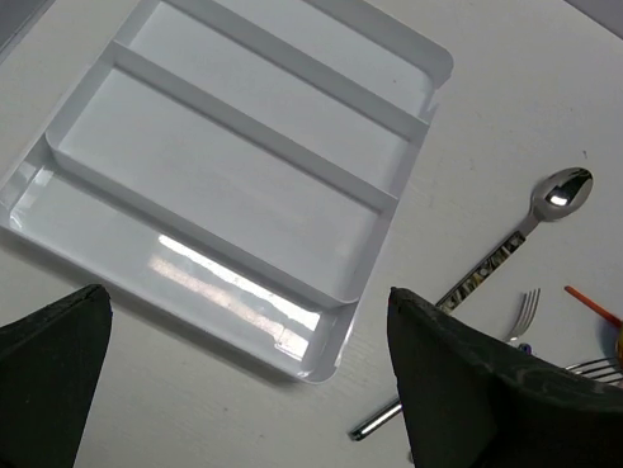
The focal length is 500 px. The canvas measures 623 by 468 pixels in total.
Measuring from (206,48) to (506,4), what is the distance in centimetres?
34.1

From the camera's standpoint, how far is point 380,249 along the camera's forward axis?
0.399 meters

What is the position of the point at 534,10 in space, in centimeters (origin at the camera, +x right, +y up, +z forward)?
(24.4, 24.6, 57.1)

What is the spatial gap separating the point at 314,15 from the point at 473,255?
270mm

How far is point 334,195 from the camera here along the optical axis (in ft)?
1.433

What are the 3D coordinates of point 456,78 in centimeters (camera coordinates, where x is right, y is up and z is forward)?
(14.4, 15.6, 51.4)

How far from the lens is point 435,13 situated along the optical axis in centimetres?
52.7

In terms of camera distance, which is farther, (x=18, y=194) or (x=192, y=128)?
(x=192, y=128)

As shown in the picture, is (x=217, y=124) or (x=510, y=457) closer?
(x=510, y=457)

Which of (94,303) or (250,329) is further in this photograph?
(250,329)

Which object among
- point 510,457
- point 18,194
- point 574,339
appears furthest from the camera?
point 574,339

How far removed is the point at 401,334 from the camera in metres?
0.134

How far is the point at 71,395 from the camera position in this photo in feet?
0.378

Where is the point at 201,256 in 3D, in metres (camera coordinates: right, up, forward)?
(-0.087, -0.018, 0.386)

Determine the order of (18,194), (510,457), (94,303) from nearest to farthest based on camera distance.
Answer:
(510,457)
(94,303)
(18,194)

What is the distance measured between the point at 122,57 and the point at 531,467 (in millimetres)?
410

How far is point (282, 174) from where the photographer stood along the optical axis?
0.426m

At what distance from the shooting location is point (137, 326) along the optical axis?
0.363 metres

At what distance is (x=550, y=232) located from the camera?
0.503 m

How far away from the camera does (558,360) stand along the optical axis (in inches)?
18.54

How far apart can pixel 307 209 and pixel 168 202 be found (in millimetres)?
116

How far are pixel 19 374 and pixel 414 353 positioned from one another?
0.087m

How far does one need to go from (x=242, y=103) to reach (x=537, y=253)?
1.016ft
